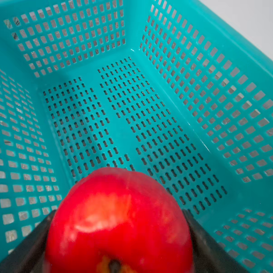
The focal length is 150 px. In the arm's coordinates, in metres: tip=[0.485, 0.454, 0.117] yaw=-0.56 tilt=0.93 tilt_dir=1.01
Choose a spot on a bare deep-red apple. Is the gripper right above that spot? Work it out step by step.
Bare deep-red apple: pixel (120, 222)
Spot straight below the gripper: (118, 219)
Gap right in the image: about 0.001 m
Gap up in the image: about 0.001 m
Image right, in the arm's axes = (cos(yaw), sin(yaw)) = (cos(-0.56), sin(-0.56)) = (0.847, -0.531)
Image up, in the arm's axes = (-sin(yaw), cos(yaw)) = (0.531, 0.847)
Move = gap right * image right + gap up * image up = 0.001 * (0.847, -0.531) + 0.001 * (0.531, 0.847) = (0.001, 0.000) m
Goal = tip + move = (0.485, 0.454) + (0.001, 0.000) = (0.486, 0.454) m
Length of the move = sqrt(0.001^2 + 0.000^2) = 0.001 m
Lined up (within 0.02 m)? 0.001 < 0.02, so yes
